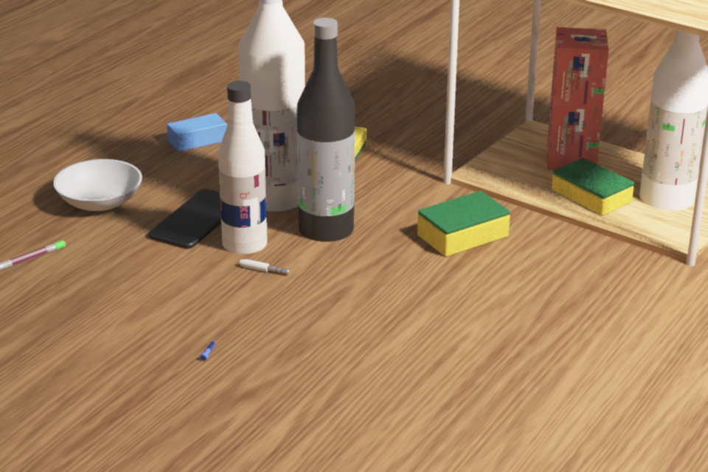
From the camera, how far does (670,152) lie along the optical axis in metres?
2.023

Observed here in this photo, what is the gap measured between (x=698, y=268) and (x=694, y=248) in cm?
2.8

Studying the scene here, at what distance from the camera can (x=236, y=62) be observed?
251.6 centimetres

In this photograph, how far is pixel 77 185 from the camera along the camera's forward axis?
2.115 metres

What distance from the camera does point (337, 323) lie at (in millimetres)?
1837

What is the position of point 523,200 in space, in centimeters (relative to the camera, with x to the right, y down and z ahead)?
(23.7, -5.0, 209.0)

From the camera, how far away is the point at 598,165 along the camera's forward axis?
6.925ft

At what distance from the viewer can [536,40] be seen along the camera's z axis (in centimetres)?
224.0

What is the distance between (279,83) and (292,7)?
779 millimetres

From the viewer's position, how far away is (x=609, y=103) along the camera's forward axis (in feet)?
7.822

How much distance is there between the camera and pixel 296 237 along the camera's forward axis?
2017 millimetres

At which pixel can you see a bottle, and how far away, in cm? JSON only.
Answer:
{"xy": [326, 144], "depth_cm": 193.2}

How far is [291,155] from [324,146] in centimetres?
12.0

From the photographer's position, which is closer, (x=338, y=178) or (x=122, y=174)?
(x=338, y=178)

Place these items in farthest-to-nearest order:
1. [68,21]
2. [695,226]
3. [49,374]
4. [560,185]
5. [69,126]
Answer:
[68,21]
[69,126]
[560,185]
[695,226]
[49,374]

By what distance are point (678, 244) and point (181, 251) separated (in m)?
0.664

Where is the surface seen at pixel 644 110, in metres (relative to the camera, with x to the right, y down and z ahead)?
(0.460, -0.198, 2.362)
